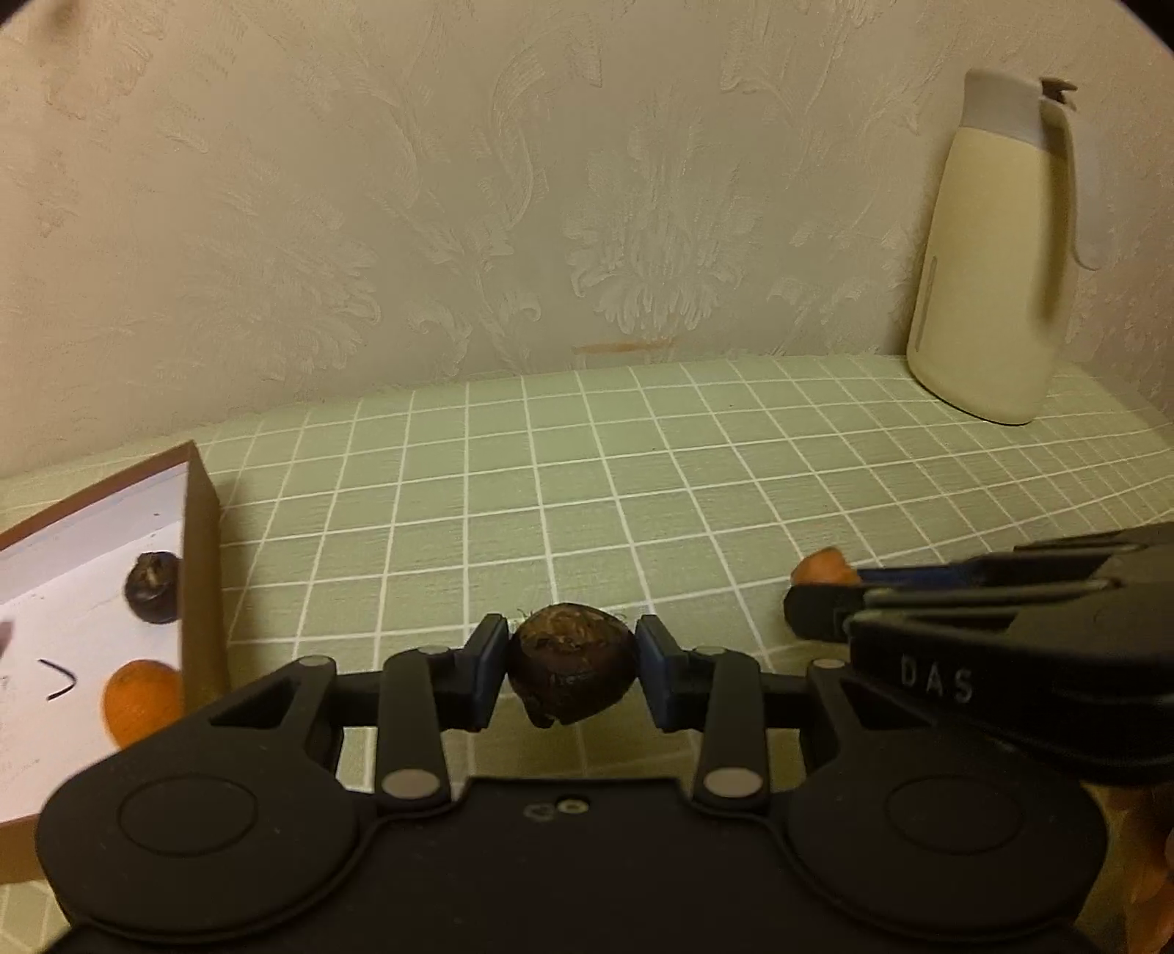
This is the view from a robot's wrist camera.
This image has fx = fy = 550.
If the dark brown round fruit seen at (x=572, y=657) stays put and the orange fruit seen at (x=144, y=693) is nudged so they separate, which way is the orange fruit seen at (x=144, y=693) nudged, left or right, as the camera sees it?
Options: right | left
left
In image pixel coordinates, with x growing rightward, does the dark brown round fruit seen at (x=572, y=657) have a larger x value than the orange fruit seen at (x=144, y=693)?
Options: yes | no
yes
